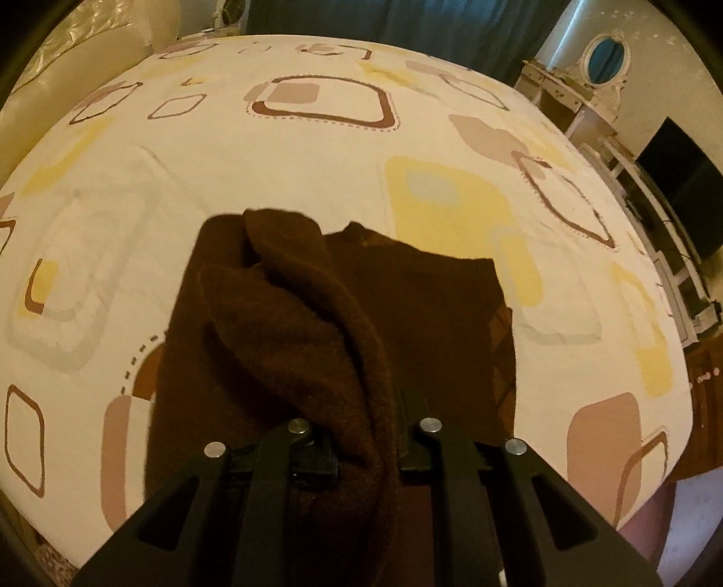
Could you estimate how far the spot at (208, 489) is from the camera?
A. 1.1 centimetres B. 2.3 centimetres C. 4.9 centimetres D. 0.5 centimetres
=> C. 4.9 centimetres
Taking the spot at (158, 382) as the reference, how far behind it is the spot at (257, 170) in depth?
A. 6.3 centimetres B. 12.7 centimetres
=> B. 12.7 centimetres
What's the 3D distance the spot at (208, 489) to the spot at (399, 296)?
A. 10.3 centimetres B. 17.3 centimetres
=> B. 17.3 centimetres
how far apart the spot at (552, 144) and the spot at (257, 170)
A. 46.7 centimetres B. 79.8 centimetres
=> B. 79.8 centimetres
